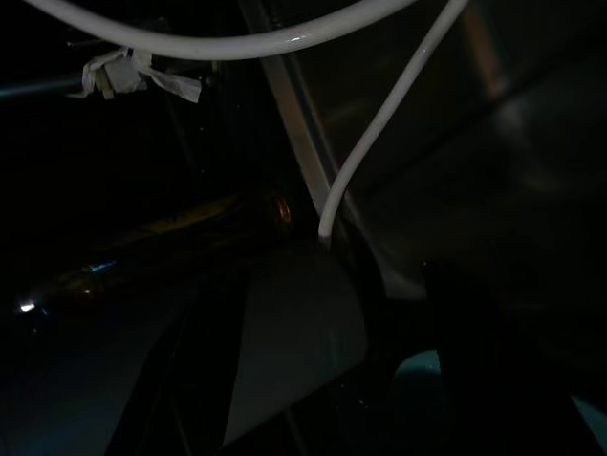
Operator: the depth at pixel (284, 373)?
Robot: 0.253 m.
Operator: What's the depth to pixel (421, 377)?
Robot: 0.245 m.
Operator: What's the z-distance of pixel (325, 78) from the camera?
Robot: 0.291 m.
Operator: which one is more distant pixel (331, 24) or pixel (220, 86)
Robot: Pixel (220, 86).
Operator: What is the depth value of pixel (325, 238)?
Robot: 0.309 m.
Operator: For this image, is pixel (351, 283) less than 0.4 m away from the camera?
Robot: Yes.
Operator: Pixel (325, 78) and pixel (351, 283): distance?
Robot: 0.155 m.
